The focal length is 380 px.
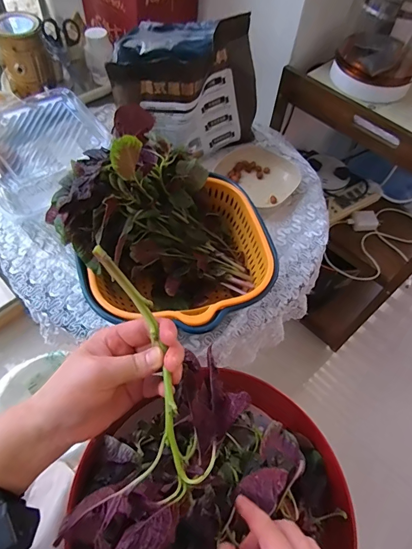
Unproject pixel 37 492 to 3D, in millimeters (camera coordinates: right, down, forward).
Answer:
(-211, 273, 472)

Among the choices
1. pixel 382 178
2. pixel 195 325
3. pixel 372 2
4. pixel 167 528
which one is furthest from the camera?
pixel 382 178

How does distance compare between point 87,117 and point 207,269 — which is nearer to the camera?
point 207,269

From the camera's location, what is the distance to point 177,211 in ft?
1.70

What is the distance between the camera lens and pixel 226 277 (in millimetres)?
525

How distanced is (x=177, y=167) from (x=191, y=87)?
16.4 cm

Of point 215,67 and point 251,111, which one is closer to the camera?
point 215,67

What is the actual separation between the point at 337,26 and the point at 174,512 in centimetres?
77.5

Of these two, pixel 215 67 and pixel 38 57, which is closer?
pixel 215 67

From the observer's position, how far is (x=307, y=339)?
3.789ft

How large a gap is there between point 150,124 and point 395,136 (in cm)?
42.1

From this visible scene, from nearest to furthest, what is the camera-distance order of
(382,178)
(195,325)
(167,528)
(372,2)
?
(167,528), (195,325), (372,2), (382,178)

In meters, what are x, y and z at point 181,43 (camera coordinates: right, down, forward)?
(-0.040, -0.379, 0.617)

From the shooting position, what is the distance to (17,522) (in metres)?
0.28

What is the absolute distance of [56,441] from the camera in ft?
0.99

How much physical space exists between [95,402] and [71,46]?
2.345 feet

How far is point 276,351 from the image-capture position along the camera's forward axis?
1171mm

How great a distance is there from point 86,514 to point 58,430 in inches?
2.71

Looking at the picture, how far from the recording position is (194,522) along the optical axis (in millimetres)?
388

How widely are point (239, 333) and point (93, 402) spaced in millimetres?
277

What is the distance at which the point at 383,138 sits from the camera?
656mm

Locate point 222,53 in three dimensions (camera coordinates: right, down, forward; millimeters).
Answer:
(27, -367, 625)

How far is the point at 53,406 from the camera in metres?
0.29
